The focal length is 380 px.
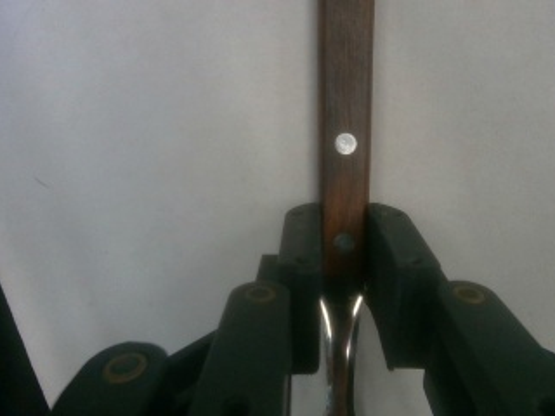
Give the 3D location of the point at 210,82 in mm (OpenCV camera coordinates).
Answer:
(-20, -37, 114)

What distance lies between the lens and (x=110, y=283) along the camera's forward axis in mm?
116

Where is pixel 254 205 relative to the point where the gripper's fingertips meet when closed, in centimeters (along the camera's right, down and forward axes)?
(-2.5, -0.7, 0.2)

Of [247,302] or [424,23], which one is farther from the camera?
[424,23]

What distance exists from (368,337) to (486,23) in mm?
97

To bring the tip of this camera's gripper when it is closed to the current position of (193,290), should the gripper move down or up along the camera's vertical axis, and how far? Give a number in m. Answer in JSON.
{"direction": "down", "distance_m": 0.018}

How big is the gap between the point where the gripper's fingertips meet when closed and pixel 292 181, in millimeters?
20

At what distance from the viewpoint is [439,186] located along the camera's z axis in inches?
4.26

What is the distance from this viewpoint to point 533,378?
0.146 feet

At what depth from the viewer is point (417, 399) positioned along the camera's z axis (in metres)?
0.107

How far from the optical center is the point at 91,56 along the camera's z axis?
0.386ft

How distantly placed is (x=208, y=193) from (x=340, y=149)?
0.151 feet

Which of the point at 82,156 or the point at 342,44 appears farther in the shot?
the point at 82,156

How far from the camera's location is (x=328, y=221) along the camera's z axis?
3.39 inches

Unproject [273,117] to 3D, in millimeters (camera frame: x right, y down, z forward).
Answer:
(-1, -27, 113)

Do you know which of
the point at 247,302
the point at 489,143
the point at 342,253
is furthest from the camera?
the point at 489,143

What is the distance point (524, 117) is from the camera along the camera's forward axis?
106mm

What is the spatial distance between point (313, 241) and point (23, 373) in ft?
0.333

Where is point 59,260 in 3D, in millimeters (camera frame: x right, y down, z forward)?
(-64, 16, 118)

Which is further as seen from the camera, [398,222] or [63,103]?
[63,103]

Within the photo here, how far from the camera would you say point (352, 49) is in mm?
84

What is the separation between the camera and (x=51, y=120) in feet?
0.389

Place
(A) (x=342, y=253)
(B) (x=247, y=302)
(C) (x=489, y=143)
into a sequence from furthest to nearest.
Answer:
1. (C) (x=489, y=143)
2. (A) (x=342, y=253)
3. (B) (x=247, y=302)

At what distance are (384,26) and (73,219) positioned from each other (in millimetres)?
109

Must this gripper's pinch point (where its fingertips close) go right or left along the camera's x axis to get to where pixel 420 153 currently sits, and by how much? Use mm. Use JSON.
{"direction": "right", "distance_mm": 24}

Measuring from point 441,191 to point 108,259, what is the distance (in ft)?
0.331

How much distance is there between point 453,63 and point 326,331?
0.281ft
